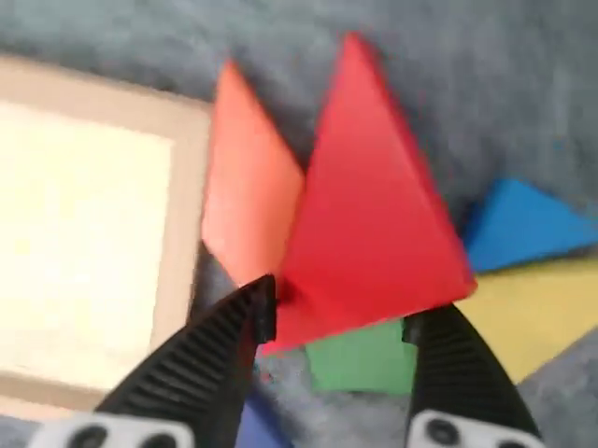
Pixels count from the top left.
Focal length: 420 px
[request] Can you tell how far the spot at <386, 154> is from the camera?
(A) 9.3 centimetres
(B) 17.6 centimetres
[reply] A
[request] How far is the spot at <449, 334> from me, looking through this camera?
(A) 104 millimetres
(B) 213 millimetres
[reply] A
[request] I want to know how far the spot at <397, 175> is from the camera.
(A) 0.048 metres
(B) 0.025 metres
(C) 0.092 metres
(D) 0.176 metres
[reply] C
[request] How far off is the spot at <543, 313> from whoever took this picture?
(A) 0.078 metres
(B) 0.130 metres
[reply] B
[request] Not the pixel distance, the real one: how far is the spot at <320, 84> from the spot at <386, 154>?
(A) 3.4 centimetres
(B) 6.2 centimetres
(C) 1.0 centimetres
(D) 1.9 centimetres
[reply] A
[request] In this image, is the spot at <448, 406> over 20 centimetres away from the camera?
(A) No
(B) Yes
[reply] A
